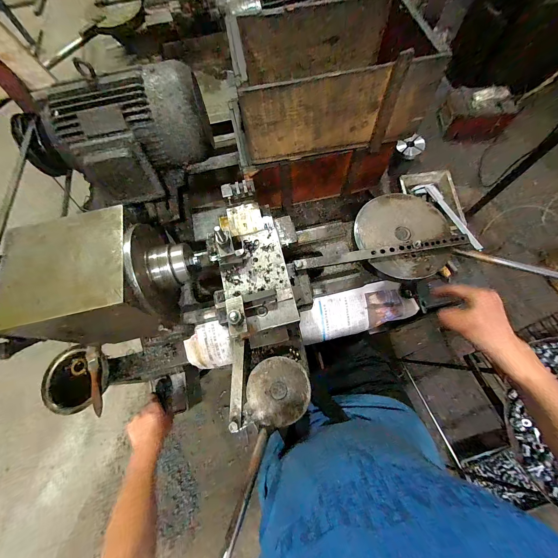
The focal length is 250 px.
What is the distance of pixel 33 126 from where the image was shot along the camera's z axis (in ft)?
1.69

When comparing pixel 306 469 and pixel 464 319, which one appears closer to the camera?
pixel 464 319

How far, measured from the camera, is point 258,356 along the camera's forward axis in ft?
1.43

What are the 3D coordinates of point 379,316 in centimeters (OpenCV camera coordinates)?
(23.0, 8.5, 57.6)

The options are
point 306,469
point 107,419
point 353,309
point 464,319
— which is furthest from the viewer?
point 107,419

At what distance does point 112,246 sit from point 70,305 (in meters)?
0.09

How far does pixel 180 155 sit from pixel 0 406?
1.41m

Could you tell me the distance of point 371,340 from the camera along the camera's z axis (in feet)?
1.97

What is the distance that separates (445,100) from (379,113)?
177.0 centimetres

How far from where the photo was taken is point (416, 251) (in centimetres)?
48.3

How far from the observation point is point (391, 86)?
42.8 cm

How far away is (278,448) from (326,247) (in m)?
0.42

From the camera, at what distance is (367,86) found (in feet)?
1.41

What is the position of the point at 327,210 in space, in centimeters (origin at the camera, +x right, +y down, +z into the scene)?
(13.3, -18.9, 69.3)

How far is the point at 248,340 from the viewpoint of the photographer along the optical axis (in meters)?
0.44

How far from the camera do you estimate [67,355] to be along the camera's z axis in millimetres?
548

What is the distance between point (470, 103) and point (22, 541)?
3264 millimetres

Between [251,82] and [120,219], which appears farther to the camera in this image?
[251,82]

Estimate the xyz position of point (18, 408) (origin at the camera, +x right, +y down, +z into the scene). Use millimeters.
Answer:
(-1189, 591, 1150)

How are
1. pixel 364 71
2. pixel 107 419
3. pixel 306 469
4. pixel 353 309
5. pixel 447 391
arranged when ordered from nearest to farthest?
pixel 364 71 → pixel 306 469 → pixel 353 309 → pixel 447 391 → pixel 107 419

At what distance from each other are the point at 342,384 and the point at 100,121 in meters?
0.73

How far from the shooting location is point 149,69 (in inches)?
19.05

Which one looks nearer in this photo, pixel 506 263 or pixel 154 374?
pixel 506 263
